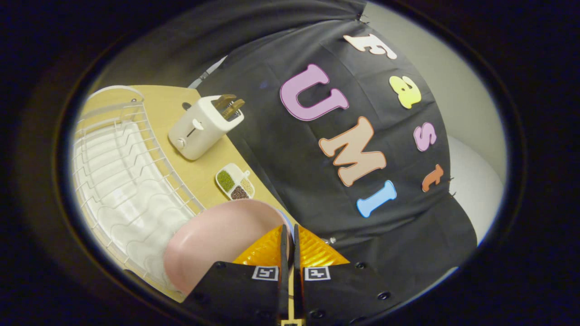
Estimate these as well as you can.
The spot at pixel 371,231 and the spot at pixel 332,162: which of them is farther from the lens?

The spot at pixel 371,231

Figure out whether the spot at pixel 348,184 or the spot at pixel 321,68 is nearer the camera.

The spot at pixel 321,68

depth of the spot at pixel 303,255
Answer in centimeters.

8.7 cm

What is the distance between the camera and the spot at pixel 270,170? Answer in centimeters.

79.3 cm

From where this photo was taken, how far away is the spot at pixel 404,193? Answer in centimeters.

78.2 cm

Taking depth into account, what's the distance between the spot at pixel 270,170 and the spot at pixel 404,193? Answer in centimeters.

89.4 cm

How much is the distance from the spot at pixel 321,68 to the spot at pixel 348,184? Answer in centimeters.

74.2 cm

